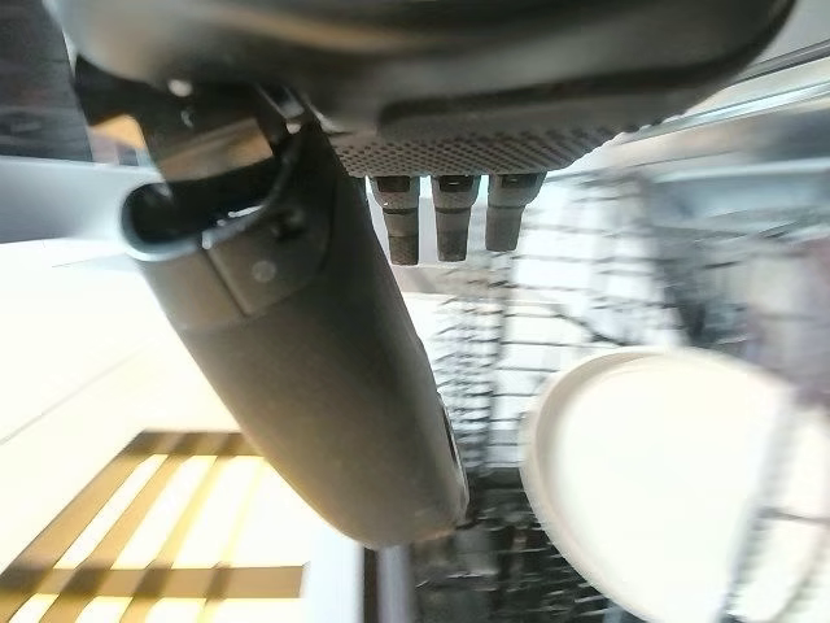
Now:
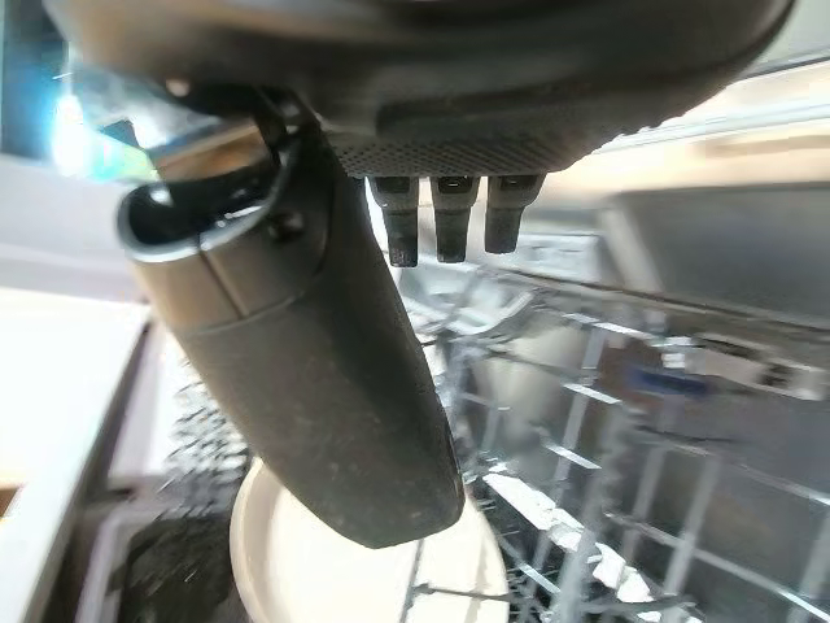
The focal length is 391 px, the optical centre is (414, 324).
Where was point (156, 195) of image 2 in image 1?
on the gripper
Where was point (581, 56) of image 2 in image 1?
on the gripper
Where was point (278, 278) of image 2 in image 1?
on the gripper
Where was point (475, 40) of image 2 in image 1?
on the gripper
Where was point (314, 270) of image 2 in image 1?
on the gripper
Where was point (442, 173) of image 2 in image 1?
on the gripper
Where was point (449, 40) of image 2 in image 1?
on the gripper
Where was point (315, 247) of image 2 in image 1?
on the gripper
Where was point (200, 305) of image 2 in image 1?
on the gripper
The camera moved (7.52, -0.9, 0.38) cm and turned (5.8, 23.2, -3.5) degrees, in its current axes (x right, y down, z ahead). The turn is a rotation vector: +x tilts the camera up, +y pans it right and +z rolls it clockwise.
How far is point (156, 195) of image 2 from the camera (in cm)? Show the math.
Match in image 1: it moves with the camera, so can't triangulate
Depth ≈ 5.5 cm
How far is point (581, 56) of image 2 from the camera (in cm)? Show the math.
Match in image 1: it moves with the camera, so can't triangulate
Depth ≈ 4.4 cm
